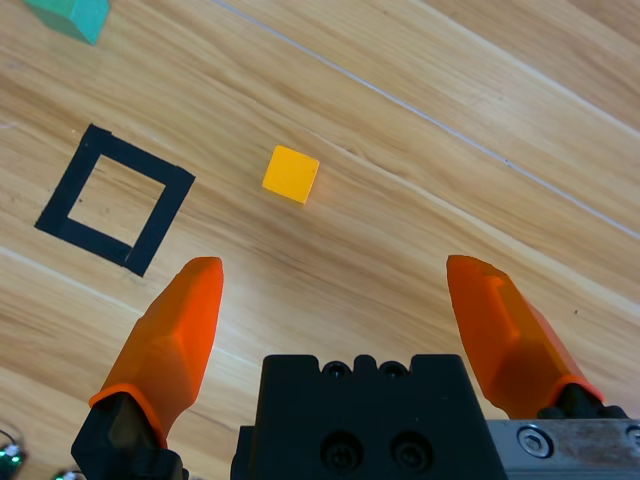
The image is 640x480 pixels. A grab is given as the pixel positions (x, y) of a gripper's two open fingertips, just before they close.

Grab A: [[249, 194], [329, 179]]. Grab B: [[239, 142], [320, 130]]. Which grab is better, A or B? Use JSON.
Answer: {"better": "A", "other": "slips"}

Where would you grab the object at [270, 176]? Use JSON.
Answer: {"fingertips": [[257, 167], [320, 192]]}

